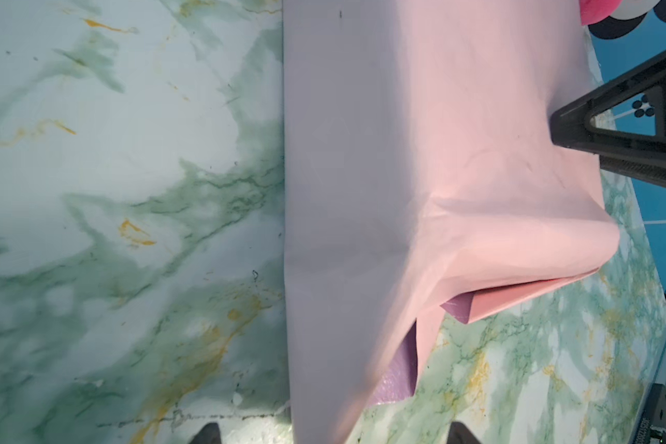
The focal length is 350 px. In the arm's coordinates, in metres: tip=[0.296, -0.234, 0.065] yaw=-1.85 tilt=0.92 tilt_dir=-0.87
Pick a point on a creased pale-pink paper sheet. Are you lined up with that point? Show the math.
Creased pale-pink paper sheet: at (440, 203)
Spot straight below the gripper: (247, 410)
Offset right in the picture ≈ 0.019 m
Offset up in the picture ≈ 0.060 m
Picture right, in the arm's axes = (cos(yaw), sin(yaw)) = (cos(-1.85), sin(-1.85)) = (-0.276, -0.961)
Picture up, in the arm's axes = (-sin(yaw), cos(yaw)) = (0.961, -0.276)
Move = offset right * picture right + offset up * picture up = 0.019 * (-0.276, -0.961) + 0.060 * (0.961, -0.276) = (0.052, -0.035) m
New position = tip + move = (0.296, -0.234) + (0.052, -0.035) = (0.348, -0.269) m
Length of the move = sqrt(0.052^2 + (-0.035)^2) = 0.063 m
Lined up (within 0.02 m)? 0.063 >= 0.02, so no
